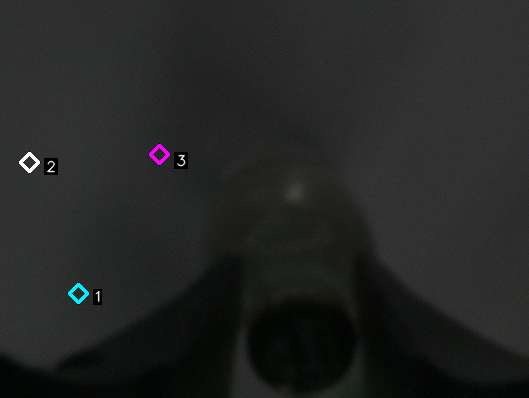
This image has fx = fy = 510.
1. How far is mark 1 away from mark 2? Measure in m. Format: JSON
{"value_m": 0.078}
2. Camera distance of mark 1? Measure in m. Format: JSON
{"value_m": 0.298}
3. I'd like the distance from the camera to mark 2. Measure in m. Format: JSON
{"value_m": 0.279}
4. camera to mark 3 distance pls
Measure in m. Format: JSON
{"value_m": 0.278}
